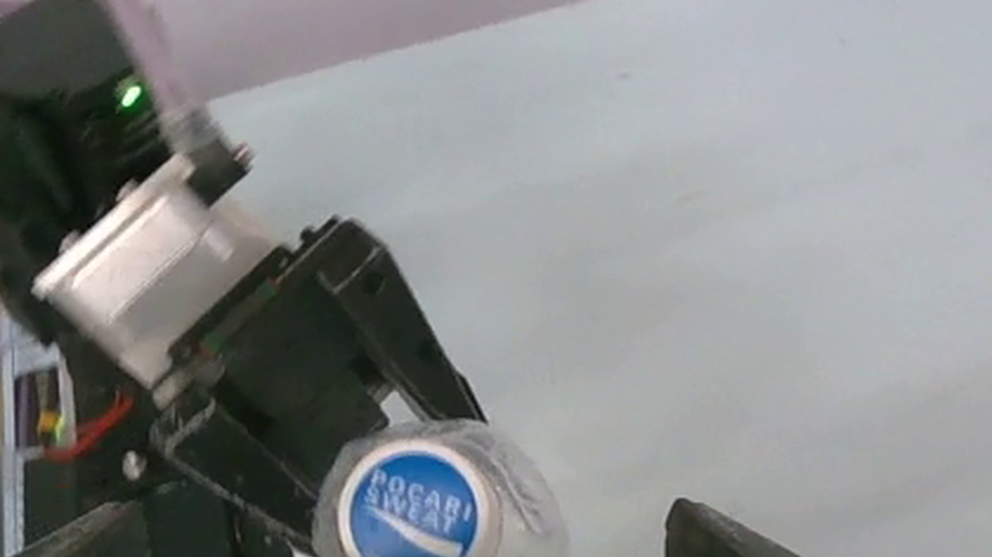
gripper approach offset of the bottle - 1.5 centimeters
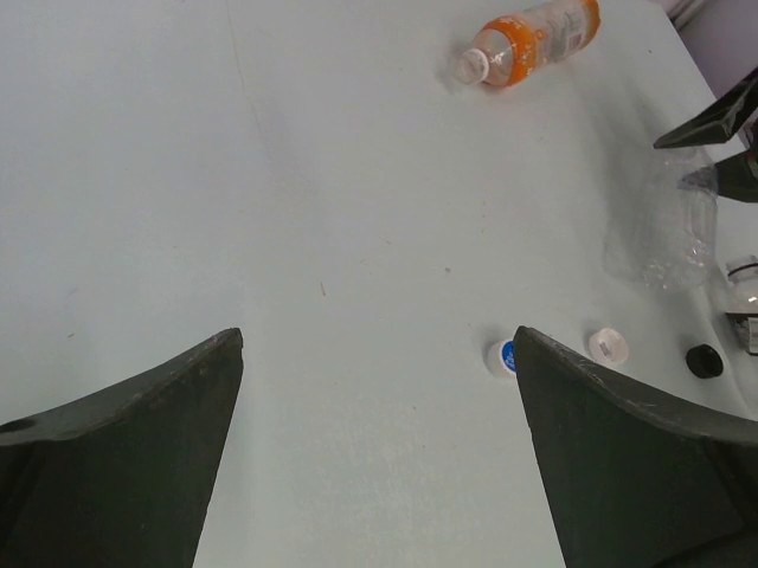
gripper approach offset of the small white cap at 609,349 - 12.6 centimeters
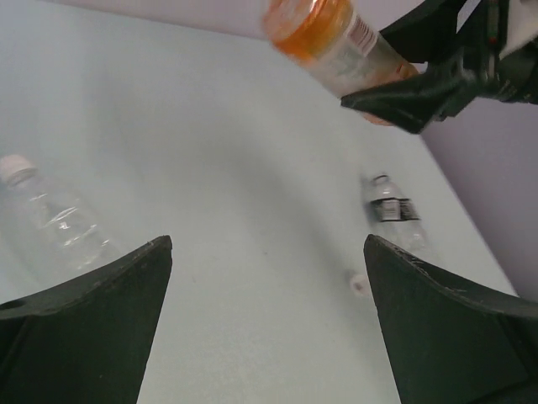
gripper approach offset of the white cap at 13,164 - 15.1 centimeters
